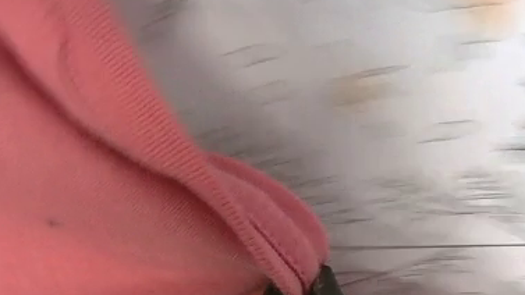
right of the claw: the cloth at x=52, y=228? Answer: nope
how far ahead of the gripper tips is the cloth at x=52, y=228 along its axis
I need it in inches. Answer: 0.3 inches
